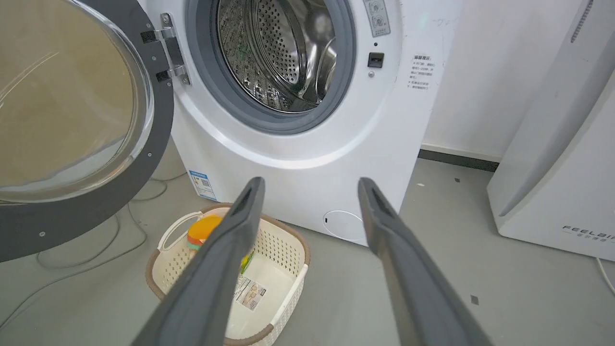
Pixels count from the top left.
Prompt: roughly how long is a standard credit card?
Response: about 8.6 cm

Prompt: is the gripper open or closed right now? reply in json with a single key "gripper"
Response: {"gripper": "open"}

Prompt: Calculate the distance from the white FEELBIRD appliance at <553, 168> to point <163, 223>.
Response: 1054 mm

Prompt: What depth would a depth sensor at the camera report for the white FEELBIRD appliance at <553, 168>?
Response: 504 mm

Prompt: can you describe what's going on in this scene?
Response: a white front-loading machine stands on a grey floor with its round door swung open, showing an empty-looking metal drum. a light basket with a few colourful things in it sits on the floor in front, and part of another white appliance is visible on the right. two dark gripper fingers reach in from the bottom of the view.

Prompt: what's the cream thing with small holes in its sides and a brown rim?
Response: a laundry basket

